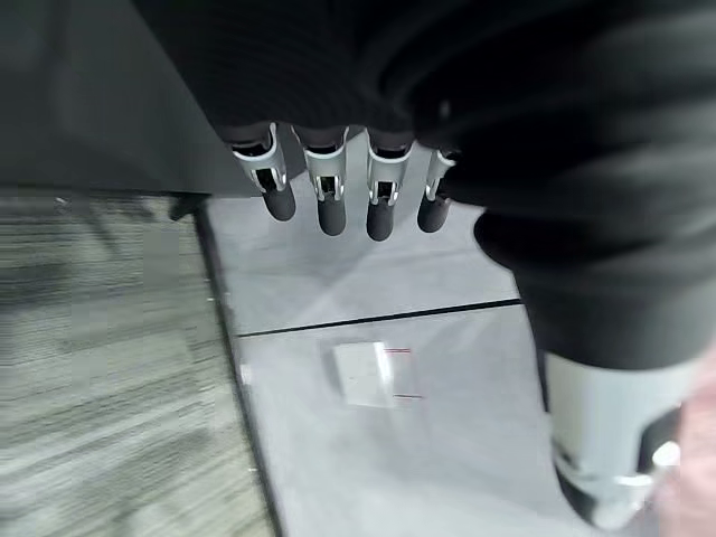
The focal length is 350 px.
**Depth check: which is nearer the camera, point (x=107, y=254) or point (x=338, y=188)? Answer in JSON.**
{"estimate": "point (x=338, y=188)"}

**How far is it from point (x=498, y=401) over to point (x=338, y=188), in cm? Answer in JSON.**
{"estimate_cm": 31.8}

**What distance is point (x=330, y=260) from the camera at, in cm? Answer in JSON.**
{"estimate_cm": 52.5}

